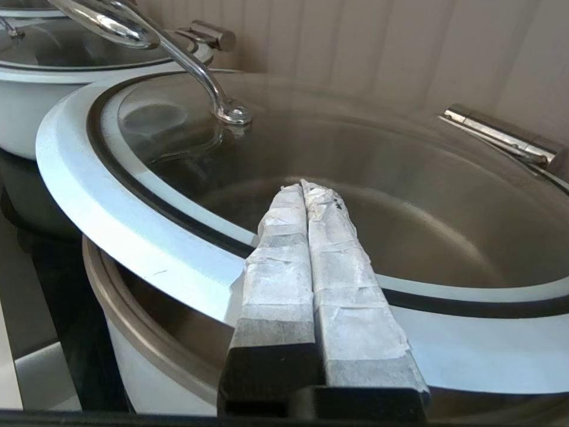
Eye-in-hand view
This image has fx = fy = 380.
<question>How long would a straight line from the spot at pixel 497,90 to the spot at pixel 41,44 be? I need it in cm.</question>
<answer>57.0 cm.</answer>
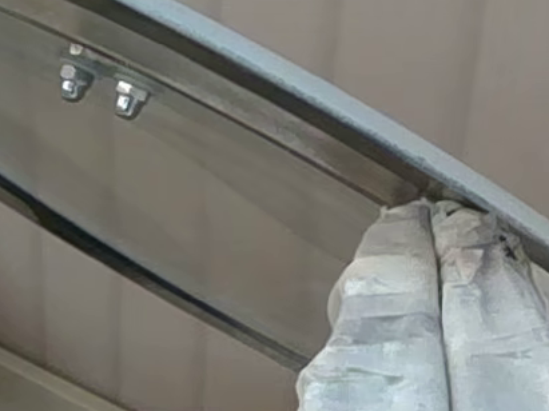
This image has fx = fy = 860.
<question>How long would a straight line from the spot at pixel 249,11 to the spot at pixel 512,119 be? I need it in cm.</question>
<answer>15.4 cm.</answer>
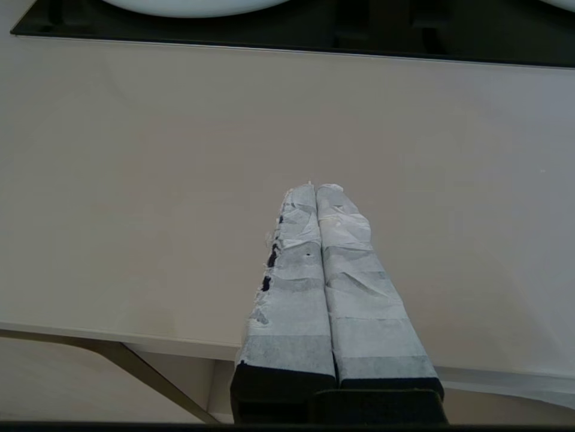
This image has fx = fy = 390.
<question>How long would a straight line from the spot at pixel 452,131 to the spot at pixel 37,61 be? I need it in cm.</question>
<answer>39.2 cm.</answer>
